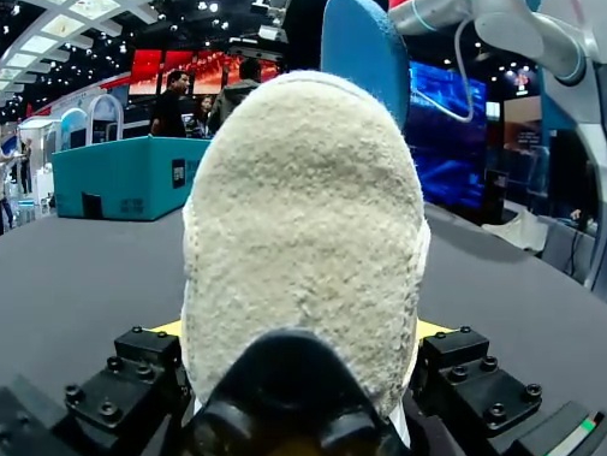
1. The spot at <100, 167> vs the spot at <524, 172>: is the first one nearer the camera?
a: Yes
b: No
a
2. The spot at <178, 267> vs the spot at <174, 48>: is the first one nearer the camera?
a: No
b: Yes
b
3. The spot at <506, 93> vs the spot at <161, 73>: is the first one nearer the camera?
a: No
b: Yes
b
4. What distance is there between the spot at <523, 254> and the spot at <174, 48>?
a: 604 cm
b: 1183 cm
a
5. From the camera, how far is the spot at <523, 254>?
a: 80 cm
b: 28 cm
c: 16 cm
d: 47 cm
b
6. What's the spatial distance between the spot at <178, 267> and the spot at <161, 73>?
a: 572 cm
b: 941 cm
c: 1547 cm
a
